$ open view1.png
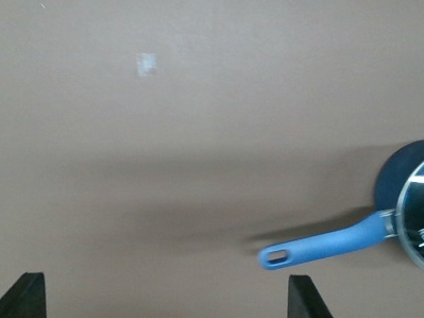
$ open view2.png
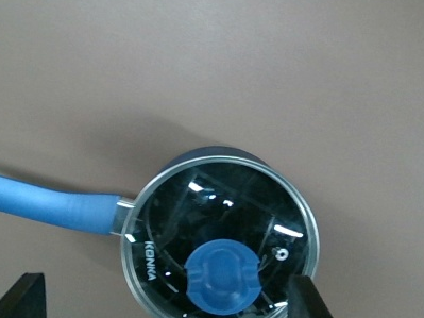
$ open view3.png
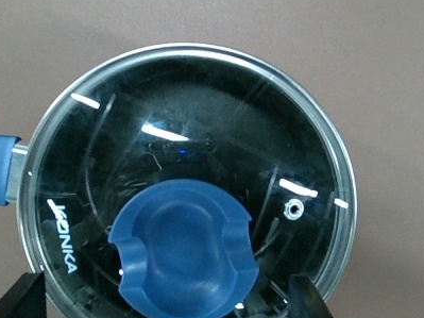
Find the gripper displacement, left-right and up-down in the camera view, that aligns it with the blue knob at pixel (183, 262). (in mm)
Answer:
Right: 6mm / up: 5mm
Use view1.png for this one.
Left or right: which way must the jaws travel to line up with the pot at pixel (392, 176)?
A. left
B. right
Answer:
B. right
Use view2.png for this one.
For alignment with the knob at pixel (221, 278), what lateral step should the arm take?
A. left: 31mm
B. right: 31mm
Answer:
B. right: 31mm
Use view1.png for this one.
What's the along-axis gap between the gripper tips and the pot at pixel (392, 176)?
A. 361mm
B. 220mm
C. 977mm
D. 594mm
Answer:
A. 361mm
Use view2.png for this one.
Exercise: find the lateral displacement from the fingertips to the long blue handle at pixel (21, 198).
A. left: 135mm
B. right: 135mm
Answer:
A. left: 135mm
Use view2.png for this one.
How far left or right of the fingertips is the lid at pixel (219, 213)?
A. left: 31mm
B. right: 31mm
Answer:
B. right: 31mm
